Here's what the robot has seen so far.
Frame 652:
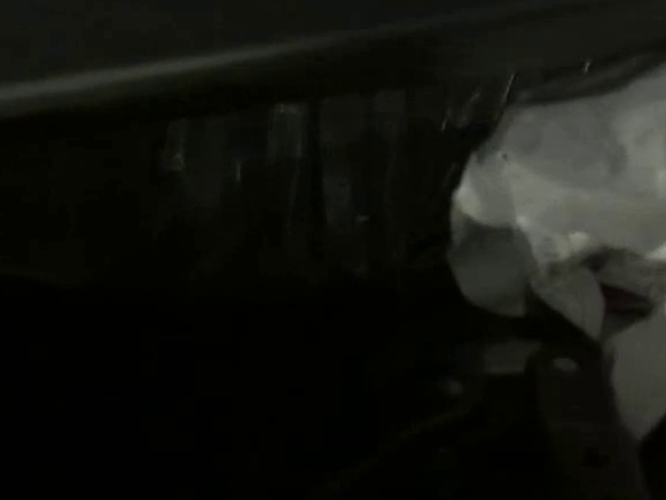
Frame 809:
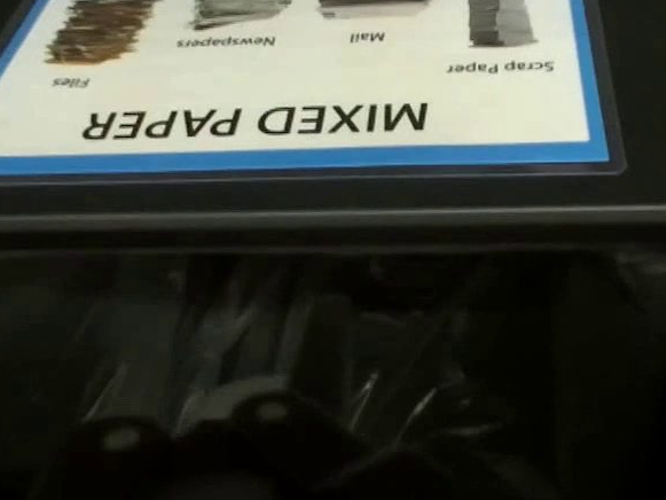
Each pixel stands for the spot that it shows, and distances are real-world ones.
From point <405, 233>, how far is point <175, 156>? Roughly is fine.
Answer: roughly 10 cm
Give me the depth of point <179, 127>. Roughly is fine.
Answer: Roughly 36 cm from the viewpoint.
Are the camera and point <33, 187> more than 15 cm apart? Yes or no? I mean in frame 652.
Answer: Yes
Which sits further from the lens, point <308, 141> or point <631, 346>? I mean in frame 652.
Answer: Point <308, 141>, I'd say.
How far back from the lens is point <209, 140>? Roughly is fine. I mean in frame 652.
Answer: About 44 cm from the camera.
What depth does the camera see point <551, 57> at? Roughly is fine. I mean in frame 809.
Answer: Somewhere near 36 cm.
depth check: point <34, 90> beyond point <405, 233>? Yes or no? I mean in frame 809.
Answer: Yes
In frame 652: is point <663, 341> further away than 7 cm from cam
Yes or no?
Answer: Yes
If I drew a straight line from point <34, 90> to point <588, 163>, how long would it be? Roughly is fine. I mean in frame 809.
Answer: The distance is about 25 cm.
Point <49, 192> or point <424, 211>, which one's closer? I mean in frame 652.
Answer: Point <49, 192> is in front.
